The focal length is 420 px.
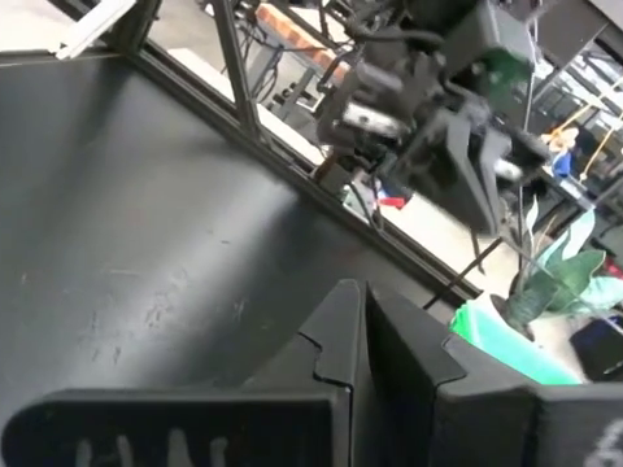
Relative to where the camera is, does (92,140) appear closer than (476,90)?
No

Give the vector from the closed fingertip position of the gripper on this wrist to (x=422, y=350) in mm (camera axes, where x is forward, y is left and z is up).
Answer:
(-39, -3, -1)

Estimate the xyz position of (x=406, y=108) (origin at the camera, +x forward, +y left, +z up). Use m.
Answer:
(0.272, -0.062, 0.081)

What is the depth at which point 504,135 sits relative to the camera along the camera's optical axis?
0.281 m

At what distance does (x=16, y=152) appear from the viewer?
0.382m

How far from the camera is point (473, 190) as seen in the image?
25.1 cm

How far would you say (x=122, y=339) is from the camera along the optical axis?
0.313 m

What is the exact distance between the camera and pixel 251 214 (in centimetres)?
52.1

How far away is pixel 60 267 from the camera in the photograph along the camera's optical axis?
327 mm

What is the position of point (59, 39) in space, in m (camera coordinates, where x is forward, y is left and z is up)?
(0.540, 0.312, 0.241)

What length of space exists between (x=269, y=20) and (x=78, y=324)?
1.441m

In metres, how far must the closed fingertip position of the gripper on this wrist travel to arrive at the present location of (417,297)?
0.519

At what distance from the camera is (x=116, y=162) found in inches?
17.67

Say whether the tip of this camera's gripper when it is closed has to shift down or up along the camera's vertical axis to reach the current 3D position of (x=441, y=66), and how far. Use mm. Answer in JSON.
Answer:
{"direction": "up", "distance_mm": 128}

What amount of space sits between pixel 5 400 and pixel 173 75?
50.3cm

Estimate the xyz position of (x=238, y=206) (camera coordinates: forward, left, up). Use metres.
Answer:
(0.518, 0.087, 0.032)

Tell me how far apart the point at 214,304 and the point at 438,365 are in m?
0.341

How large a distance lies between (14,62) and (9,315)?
0.328 meters

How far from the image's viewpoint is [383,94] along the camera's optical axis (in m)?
0.261

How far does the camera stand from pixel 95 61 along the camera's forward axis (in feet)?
1.850

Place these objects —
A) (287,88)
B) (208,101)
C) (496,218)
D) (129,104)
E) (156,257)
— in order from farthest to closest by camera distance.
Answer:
(287,88) > (208,101) > (129,104) > (156,257) > (496,218)

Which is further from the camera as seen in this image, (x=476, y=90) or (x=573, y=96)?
(x=573, y=96)

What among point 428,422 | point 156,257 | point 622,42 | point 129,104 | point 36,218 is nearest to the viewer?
point 428,422

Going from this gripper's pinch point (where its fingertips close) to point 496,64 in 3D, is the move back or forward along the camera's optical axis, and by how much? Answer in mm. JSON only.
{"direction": "forward", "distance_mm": 152}

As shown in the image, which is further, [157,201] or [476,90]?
[157,201]

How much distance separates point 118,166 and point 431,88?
12.84 inches

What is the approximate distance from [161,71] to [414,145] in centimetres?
48.6
